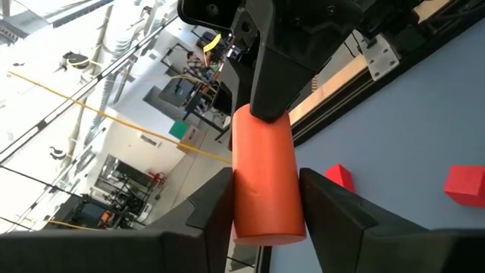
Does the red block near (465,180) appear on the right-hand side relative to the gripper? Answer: Yes
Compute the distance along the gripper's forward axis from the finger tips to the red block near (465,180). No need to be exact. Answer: 4 inches more.
